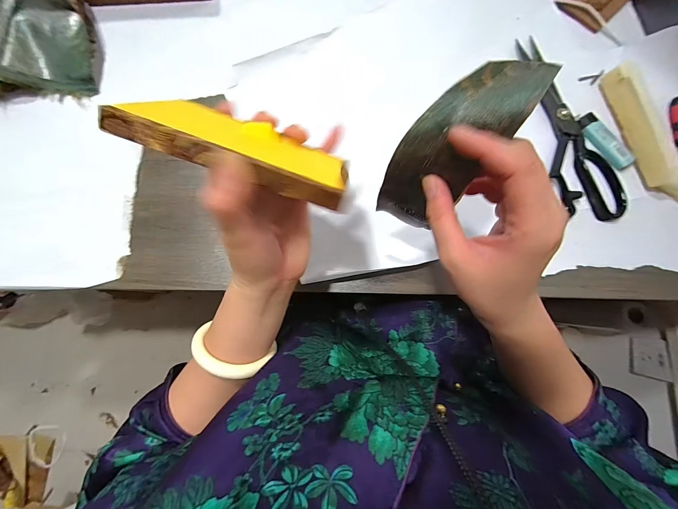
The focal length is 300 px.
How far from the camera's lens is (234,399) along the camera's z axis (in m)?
0.245

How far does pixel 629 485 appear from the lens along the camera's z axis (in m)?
0.204

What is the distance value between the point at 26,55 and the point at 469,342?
0.664 m

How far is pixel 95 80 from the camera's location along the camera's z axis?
0.399 meters

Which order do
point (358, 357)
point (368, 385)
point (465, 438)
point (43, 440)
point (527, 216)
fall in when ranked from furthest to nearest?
point (43, 440), point (358, 357), point (368, 385), point (465, 438), point (527, 216)

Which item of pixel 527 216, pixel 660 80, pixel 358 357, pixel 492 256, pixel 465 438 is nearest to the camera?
pixel 527 216

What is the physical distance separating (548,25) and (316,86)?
0.320 meters

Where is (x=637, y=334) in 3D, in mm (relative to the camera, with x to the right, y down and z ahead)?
(775, 207, 774)

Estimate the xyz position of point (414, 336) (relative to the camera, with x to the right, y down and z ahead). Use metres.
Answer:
(0.093, 0.101, 0.367)

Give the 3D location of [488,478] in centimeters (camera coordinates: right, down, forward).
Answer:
(9.7, 14.5, 19.3)

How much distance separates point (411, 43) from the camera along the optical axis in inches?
15.69

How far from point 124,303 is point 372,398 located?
1.141m

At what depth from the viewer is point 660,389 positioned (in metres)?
0.735

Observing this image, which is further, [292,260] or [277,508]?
[292,260]

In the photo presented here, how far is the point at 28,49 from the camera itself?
0.384 m

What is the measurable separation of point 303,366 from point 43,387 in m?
1.315

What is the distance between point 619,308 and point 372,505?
954 mm

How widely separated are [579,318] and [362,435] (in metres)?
0.979

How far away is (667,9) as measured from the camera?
39.5 centimetres

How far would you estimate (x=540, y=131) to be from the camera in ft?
1.237

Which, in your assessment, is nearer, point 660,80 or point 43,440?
point 660,80

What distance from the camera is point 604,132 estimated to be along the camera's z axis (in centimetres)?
36.6

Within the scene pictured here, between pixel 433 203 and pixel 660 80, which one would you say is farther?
pixel 660 80
